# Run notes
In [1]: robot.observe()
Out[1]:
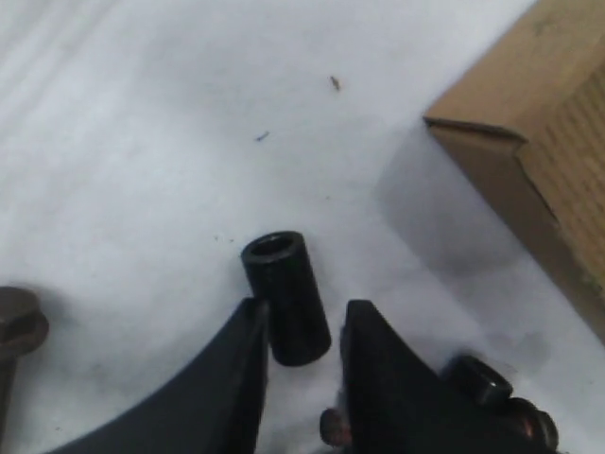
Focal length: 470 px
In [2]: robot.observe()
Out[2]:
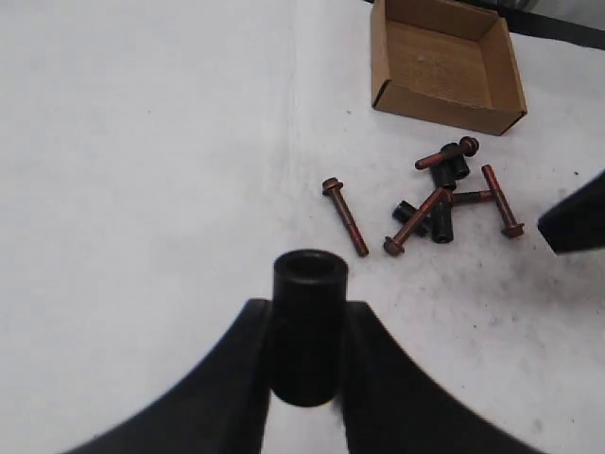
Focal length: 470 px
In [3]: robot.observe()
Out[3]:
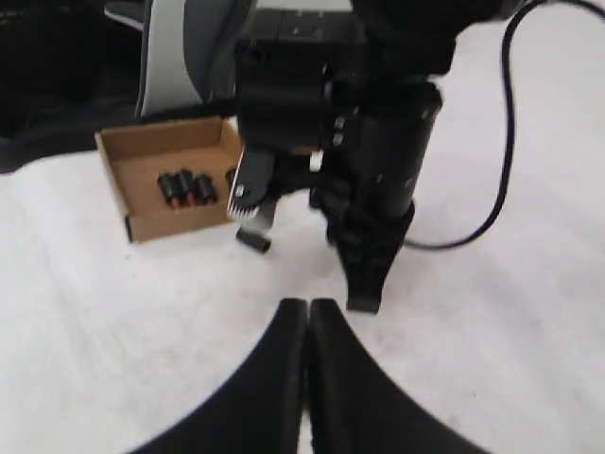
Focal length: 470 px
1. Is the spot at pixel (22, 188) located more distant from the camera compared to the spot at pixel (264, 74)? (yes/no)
yes
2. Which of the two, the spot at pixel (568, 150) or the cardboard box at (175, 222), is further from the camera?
spot at pixel (568, 150)
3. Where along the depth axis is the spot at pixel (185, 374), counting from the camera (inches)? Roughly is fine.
14
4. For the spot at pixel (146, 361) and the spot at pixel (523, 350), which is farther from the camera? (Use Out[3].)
spot at pixel (523, 350)
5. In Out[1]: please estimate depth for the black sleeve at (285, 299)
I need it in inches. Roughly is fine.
4
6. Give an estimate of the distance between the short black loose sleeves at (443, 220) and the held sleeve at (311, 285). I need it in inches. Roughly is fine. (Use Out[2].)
13
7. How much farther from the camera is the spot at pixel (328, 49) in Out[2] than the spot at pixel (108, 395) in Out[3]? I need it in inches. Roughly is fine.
6
